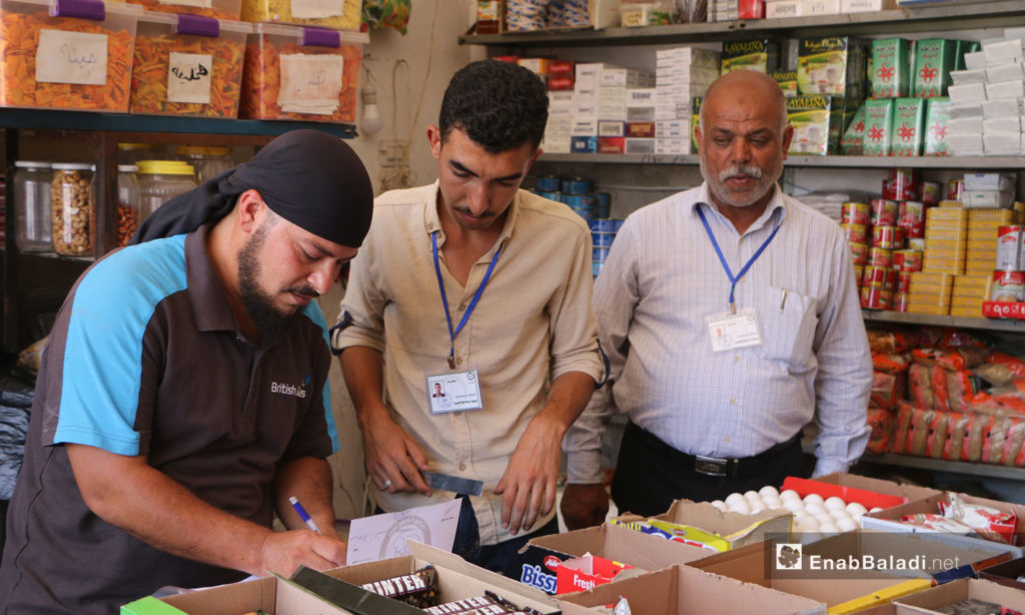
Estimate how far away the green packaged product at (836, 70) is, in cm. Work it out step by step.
Edges: (796, 67), (867, 67)
Real size ≈ 28.2 cm
Size in pixels = 867 − 796 = 71 px
Focal length ≈ 990 px
Distance from the camera = focal length × real size / size in pixels = 990 × 28.2 / 71 = 393.2 cm
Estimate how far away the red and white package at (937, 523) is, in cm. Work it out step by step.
Edges: (902, 522), (970, 528)
Real size ≈ 13.8 cm
Size in pixels = √((970 − 902)² + (528 − 522)²) = 68 px
Distance from the camera = focal length × real size / size in pixels = 990 × 13.8 / 68 = 200.9 cm
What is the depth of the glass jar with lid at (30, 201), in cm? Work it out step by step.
Edges: (33, 161), (32, 252)
Real size ≈ 25.9 cm
Size in pixels = √((33 − 32)² + (252 − 161)²) = 91 px
Distance from the camera = focal length × real size / size in pixels = 990 × 25.9 / 91 = 281.8 cm
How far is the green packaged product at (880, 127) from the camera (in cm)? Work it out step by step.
Edges: (879, 99), (877, 156)
Real size ≈ 22.2 cm
Size in pixels = √((879 − 877)² + (156 − 99)²) = 57 px
Distance from the camera = focal length × real size / size in pixels = 990 × 22.2 / 57 = 385.6 cm
